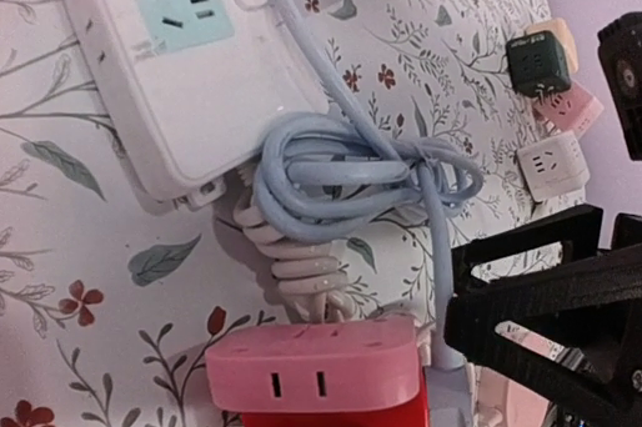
the pink socket at (x=359, y=365) distance to camera - 108 mm.
the pink socket at (x=359, y=365) actual length - 59 mm.
